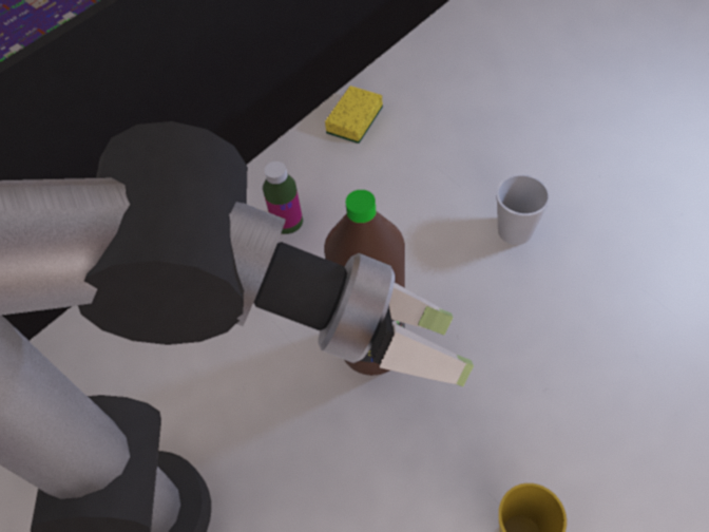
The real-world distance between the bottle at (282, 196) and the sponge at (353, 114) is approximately 25 cm.
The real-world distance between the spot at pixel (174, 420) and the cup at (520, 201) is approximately 57 cm.
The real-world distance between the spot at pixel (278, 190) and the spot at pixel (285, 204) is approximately 3 cm.
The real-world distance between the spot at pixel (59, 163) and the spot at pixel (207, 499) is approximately 60 cm.
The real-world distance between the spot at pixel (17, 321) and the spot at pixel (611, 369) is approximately 97 cm.
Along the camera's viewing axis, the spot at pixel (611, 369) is 90 cm out.
